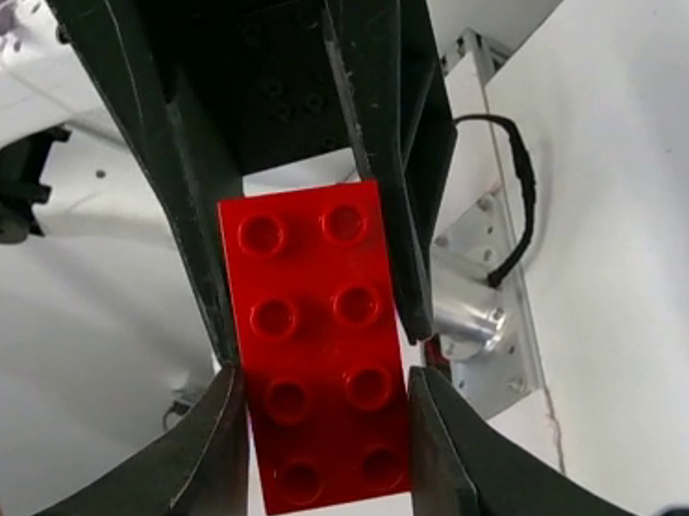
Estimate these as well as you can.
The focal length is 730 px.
Question: delta depth the point at (62, 211) vs the point at (117, 110) (inches)?
Answer: 12 inches

Question: Determine whether the point at (121, 315) is positioned at a distance of less than 100 inches from the camera. (yes/no)
Answer: Yes

Question: How far apart are the point at (4, 466) and the point at (397, 444) in real space, point to point (inches)?
Answer: 65 inches

Question: depth from camera for the point at (569, 433)
Give it in inches.
Answer: 19 inches

Question: Quick one: the point at (397, 444) nearer the lens than the point at (89, 444)? (yes/no)
Answer: Yes

Question: distance camera the point at (4, 466)
Give it in inches.
Answer: 61 inches

Question: Distance of the point at (121, 315) relative to the point at (62, 211) (inches)?
Answer: 30 inches

